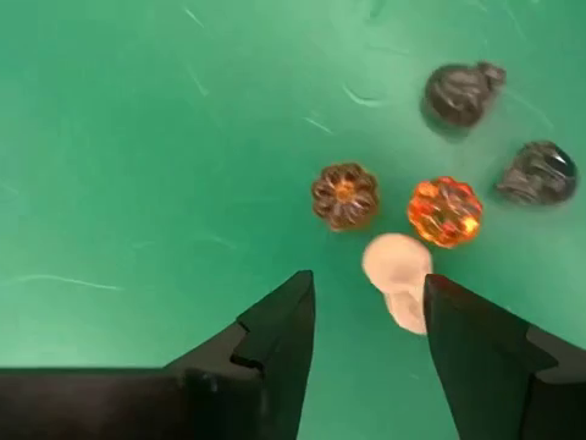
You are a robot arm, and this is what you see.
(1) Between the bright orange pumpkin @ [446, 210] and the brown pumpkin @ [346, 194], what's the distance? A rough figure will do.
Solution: Going straight from the bright orange pumpkin @ [446, 210] to the brown pumpkin @ [346, 194] covers 3 centimetres.
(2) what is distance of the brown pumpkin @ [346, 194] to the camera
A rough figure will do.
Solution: As far as I can tell, the brown pumpkin @ [346, 194] is 12 centimetres from the camera.
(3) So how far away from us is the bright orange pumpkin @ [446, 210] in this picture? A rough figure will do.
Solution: The bright orange pumpkin @ [446, 210] sits 11 centimetres from the camera.
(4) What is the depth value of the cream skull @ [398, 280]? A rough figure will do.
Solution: The camera is separated from the cream skull @ [398, 280] by 11 centimetres.
